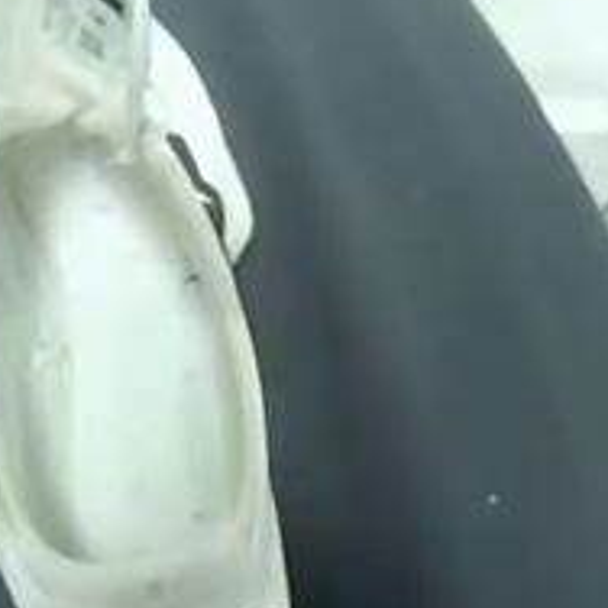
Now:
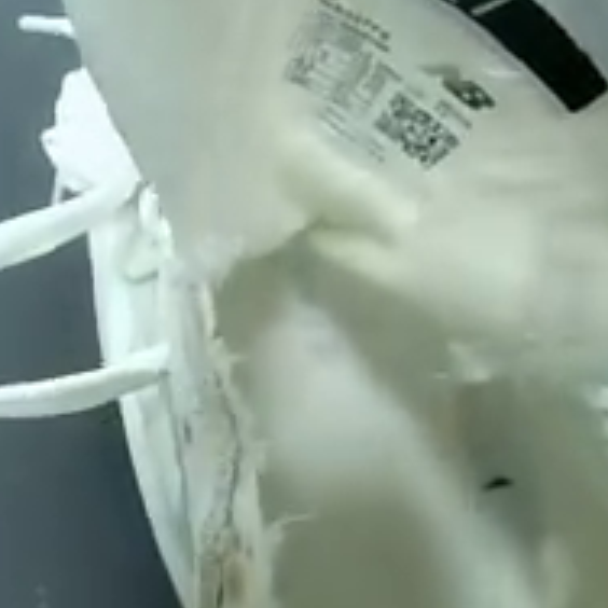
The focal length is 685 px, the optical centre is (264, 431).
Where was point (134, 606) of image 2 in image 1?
out of view
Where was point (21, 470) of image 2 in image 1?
out of view
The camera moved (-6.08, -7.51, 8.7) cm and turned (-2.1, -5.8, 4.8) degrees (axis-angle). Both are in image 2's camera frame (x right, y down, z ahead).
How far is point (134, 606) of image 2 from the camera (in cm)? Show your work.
In image 1: out of view, so can't triangulate
Depth by eye ≈ 17.5 cm
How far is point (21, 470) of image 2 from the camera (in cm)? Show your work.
In image 1: out of view, so can't triangulate
Depth by eye ≈ 18.5 cm
